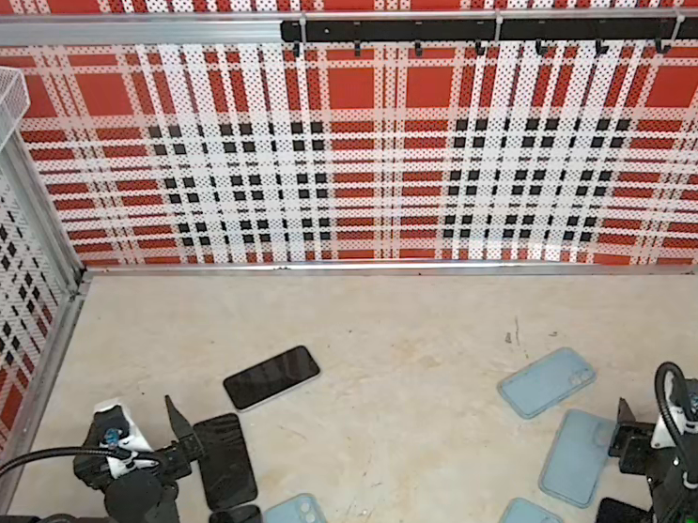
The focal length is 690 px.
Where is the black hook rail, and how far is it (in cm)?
(342, 29), 89.5 cm
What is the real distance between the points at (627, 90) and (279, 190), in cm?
56.4
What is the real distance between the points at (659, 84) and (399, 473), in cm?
68.3
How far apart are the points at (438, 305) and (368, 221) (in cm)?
19.7
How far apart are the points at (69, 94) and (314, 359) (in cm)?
53.3
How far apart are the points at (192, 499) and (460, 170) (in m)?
0.664
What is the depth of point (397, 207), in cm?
120.5
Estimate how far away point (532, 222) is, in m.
1.230
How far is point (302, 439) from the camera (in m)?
1.013
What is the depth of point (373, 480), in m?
0.976
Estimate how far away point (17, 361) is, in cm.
111.0
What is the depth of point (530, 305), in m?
1.202
